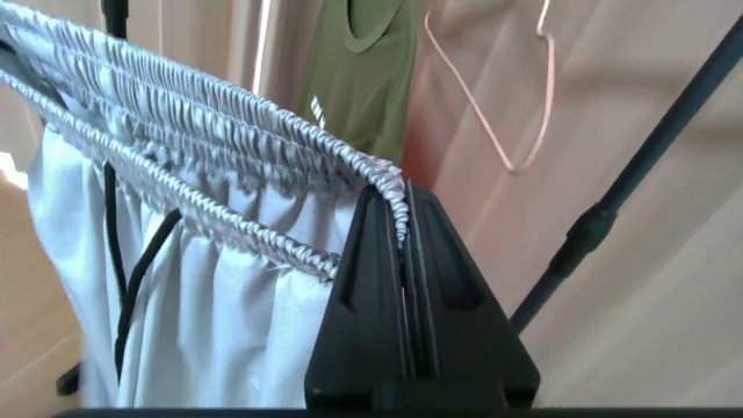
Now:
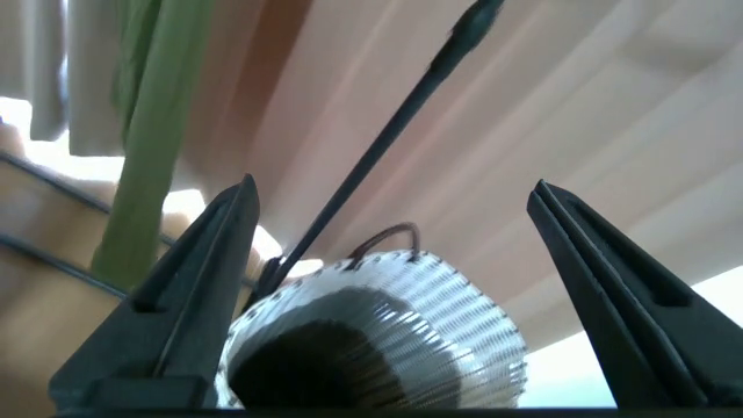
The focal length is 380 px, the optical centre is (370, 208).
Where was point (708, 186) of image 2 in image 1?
out of view
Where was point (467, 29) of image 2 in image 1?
[582, 236]
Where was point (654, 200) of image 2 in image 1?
out of view
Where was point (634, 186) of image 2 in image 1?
out of view
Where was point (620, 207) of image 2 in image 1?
out of view
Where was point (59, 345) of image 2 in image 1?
out of view
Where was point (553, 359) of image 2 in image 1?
out of view
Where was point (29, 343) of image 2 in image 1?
out of view
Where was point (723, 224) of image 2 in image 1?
out of view
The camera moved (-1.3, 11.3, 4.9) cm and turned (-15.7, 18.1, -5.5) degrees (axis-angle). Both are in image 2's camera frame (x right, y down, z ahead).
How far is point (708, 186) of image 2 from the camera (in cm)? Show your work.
Same point in image 1: out of view, so can't triangulate
Depth by eye ≈ 64.4 cm
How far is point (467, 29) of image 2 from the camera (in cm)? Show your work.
Same point in image 1: (582, 236)
Lens distortion: small
Corrected for the turn = (582, 236) rotated by (15.7, -18.1, 5.5) degrees = (447, 146)
Disparity in y = 146 - 29 = 117 px
Pixels from centre = 146 - 208 = -62 px
Depth = (focal length × move down - pixels from centre × move ahead) / disparity = (380 × 11.3 - (-62) × 4.9) / 117 = (4294 - (-303.8)) / 117 = 4597.8 / 117 = 39.3 cm
